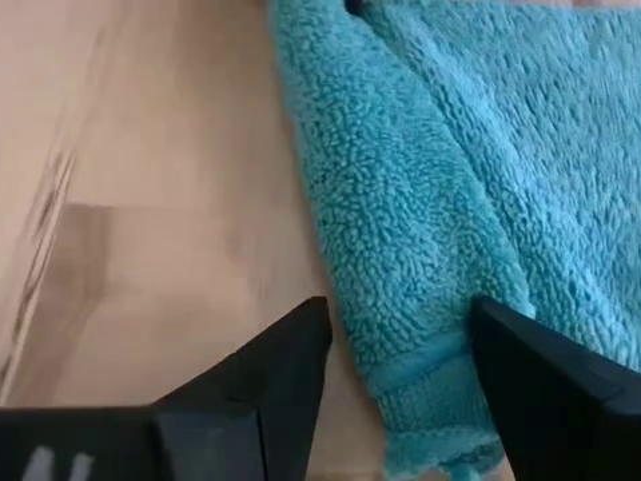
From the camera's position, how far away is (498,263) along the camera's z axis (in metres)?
0.109

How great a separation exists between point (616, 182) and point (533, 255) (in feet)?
0.146

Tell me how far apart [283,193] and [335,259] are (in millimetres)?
30

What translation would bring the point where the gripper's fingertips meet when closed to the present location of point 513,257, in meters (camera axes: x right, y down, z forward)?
(0.032, -0.014, 0.004)

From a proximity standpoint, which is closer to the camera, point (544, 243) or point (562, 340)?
point (562, 340)

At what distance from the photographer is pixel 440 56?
132mm

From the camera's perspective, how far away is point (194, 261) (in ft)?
0.386

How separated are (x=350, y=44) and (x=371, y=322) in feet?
0.253

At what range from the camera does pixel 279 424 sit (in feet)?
0.223

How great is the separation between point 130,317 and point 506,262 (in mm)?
96

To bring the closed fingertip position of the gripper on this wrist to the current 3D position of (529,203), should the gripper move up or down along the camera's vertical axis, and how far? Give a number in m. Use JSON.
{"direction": "up", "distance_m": 0.029}

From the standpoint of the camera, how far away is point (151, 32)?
140 millimetres

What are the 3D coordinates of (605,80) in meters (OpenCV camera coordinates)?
(0.097, -0.055, 0.140)

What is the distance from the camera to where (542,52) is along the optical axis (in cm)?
13.9

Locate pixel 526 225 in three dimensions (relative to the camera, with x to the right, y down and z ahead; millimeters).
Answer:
(58, -4, 118)

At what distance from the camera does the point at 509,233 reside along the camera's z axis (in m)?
0.117

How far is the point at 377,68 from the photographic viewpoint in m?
0.122

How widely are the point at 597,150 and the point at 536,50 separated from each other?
39 millimetres

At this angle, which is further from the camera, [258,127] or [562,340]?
[258,127]

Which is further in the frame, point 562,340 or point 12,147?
point 12,147

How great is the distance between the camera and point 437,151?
119 mm

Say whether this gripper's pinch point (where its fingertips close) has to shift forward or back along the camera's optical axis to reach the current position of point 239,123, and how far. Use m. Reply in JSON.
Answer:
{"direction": "forward", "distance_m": 0.026}

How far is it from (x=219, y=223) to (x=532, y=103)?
0.104 meters

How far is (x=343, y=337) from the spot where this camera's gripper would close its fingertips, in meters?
0.017

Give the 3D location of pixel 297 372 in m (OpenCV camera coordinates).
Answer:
(-0.004, 0.023, 0.077)
